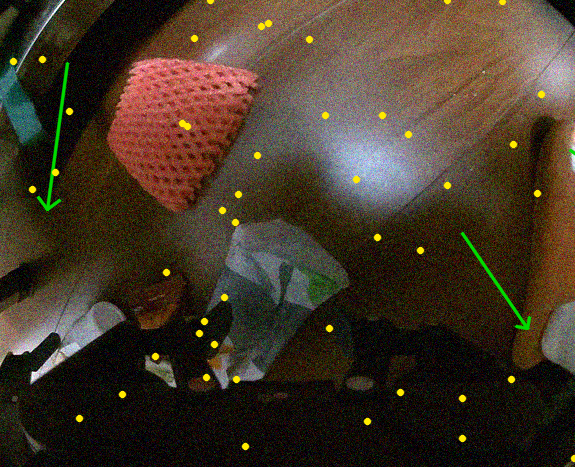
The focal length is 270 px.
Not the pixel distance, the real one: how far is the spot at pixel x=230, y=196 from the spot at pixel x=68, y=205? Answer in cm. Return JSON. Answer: {"estimate_cm": 16.1}
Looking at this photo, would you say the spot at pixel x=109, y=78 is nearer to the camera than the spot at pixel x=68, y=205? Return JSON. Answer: {"estimate": true}
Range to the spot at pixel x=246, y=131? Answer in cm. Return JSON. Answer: {"estimate_cm": 15.9}
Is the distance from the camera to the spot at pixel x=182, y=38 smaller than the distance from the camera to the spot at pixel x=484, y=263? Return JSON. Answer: {"estimate": true}
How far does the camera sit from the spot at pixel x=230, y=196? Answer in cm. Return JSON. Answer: {"estimate_cm": 17.2}
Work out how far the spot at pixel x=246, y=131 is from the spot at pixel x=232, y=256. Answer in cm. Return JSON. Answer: {"estimate_cm": 8.0}
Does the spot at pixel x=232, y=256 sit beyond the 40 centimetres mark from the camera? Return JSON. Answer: {"estimate": false}
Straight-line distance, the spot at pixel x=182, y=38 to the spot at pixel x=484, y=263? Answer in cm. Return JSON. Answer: {"estimate_cm": 28.8}
